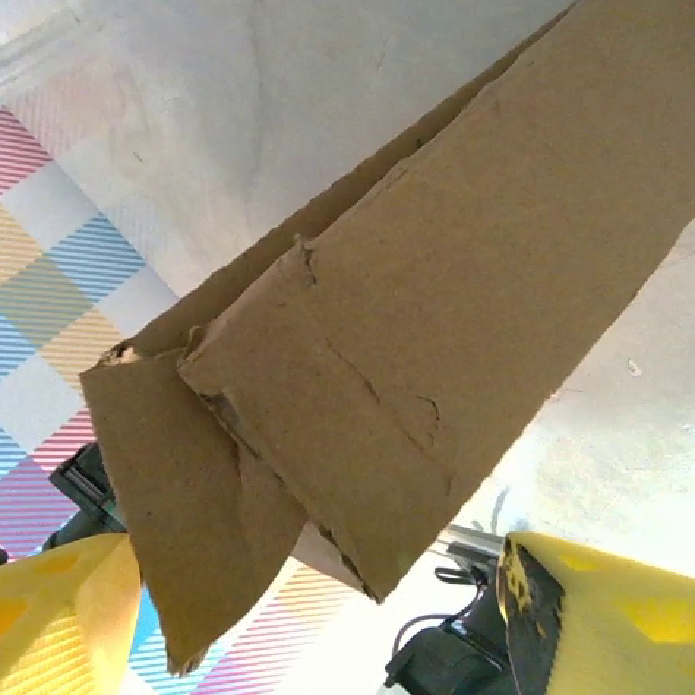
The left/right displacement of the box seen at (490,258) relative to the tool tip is 0.032 m right.
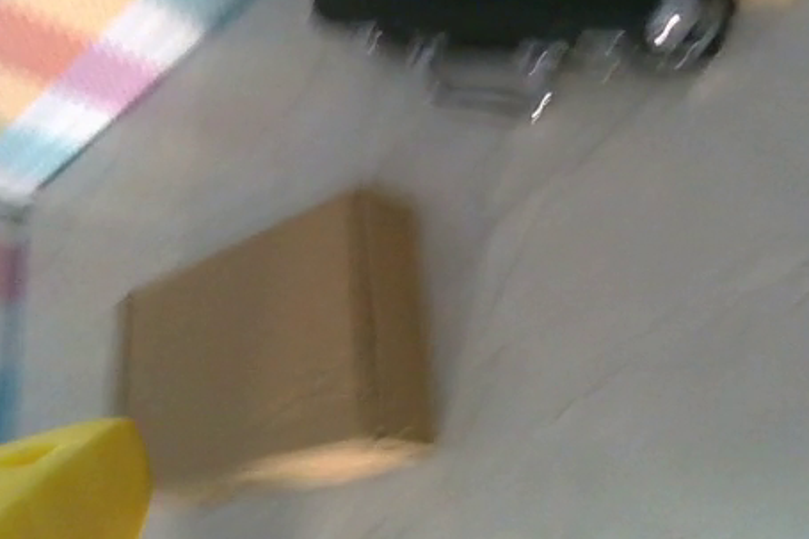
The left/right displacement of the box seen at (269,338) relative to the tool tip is 0.140 m left.
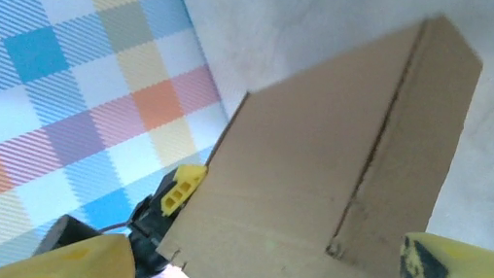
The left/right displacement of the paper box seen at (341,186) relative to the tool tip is 0.042 m right.
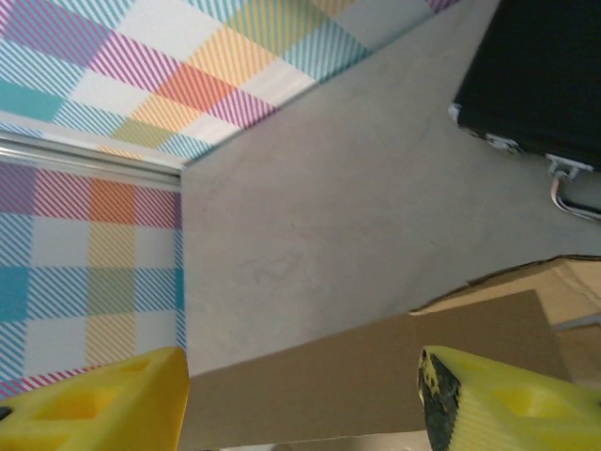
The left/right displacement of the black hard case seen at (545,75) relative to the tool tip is 0.187 m right.
